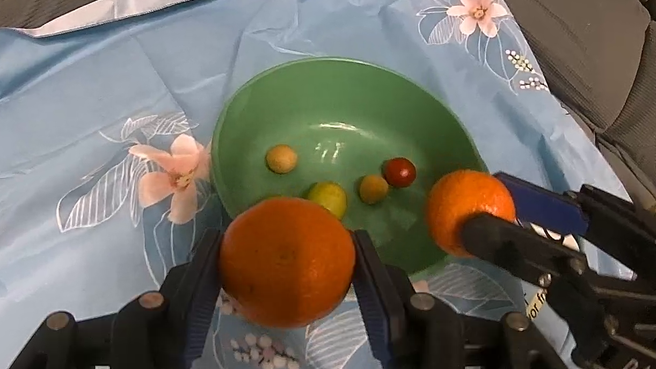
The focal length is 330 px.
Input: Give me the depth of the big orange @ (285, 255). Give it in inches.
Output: 3.6
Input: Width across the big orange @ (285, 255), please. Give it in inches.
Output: 1.6
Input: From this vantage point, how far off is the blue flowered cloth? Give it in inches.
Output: 10.2
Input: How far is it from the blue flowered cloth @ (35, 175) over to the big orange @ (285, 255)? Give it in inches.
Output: 12.2
